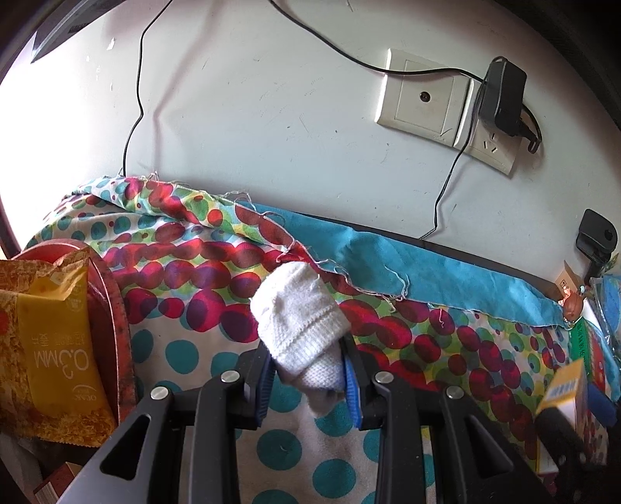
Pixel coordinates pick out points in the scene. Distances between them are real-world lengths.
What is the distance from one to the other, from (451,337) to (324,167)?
20.6cm

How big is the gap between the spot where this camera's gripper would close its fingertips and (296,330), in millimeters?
41

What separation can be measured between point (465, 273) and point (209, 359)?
25.5 cm

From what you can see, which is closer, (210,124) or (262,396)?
(262,396)

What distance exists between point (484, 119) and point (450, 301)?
0.190m

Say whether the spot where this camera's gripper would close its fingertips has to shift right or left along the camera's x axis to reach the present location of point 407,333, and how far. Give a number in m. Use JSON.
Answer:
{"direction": "right", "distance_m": 0.077}

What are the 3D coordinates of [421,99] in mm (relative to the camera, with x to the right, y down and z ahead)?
(108, -159, 163)

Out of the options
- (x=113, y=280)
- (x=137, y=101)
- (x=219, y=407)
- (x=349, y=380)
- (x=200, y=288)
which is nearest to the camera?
(x=219, y=407)

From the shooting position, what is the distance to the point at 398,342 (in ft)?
0.520

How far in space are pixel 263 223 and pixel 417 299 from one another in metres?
0.149

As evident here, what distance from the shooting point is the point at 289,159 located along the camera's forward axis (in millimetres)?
238

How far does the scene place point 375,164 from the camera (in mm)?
226

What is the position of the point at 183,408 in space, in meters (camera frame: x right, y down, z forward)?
(-0.042, 0.048, 0.063)

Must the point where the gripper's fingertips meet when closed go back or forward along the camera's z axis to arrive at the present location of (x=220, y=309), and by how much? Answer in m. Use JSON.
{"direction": "forward", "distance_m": 0.028}

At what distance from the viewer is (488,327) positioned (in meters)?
0.173

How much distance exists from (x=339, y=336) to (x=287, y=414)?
0.064 m

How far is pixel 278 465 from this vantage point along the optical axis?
0.093 m

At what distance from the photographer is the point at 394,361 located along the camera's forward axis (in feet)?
0.482

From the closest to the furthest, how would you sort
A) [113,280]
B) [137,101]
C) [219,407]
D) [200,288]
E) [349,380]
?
[219,407], [349,380], [113,280], [200,288], [137,101]

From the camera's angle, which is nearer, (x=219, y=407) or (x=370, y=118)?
(x=219, y=407)

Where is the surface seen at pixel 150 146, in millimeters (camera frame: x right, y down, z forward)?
(-211, -164, 240)

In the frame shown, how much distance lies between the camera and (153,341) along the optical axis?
0.427 feet

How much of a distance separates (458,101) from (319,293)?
22.7 cm

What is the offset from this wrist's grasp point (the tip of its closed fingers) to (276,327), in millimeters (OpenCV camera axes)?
(-12, -11, -38)

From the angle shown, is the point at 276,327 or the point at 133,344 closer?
the point at 276,327

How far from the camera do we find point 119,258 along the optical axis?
181mm

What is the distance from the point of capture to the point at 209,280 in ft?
0.572
